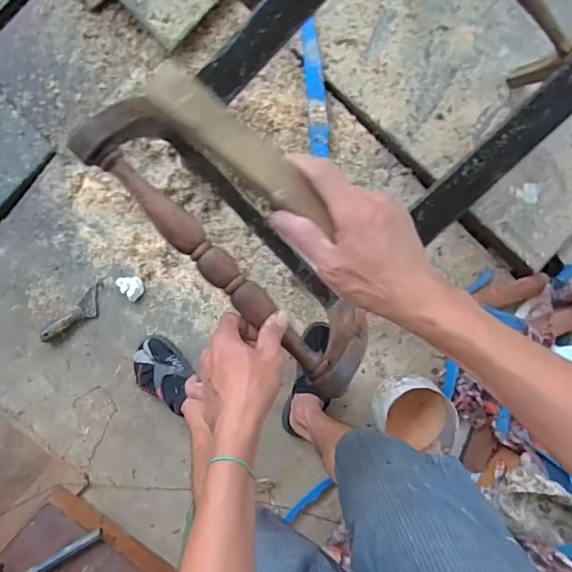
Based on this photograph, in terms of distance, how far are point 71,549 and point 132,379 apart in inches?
15.70

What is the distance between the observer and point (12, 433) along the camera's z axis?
1.035 meters

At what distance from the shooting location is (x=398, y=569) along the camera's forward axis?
500 millimetres

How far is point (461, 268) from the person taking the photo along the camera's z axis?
1080 mm

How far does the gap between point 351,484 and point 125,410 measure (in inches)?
25.04

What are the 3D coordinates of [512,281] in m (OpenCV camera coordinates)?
(0.470, -0.005, 1.048)

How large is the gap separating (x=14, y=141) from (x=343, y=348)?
0.850 meters

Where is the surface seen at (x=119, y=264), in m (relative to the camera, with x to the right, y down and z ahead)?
(-0.361, -0.044, 1.020)

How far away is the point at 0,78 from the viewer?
0.968m

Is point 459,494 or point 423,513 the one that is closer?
point 423,513

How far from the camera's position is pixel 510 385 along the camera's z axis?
31.1 centimetres

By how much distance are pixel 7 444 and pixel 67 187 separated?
23.48 inches

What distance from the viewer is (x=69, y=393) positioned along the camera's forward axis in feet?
3.398

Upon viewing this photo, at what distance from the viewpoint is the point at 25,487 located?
1.050 metres

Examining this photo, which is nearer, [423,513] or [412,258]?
[412,258]

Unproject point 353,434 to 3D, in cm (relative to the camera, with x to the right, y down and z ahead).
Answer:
(9.7, 21.7, 69.5)

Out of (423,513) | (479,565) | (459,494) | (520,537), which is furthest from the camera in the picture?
(520,537)

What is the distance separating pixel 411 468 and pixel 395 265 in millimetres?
374

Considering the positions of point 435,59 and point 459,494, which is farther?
point 435,59

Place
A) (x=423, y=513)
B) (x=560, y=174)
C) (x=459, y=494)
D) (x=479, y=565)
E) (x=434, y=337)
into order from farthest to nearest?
(x=560, y=174) > (x=459, y=494) > (x=423, y=513) > (x=479, y=565) > (x=434, y=337)

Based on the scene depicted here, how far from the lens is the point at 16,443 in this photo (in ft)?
3.401

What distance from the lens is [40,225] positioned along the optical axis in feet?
3.258

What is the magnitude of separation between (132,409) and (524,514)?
2.793 feet
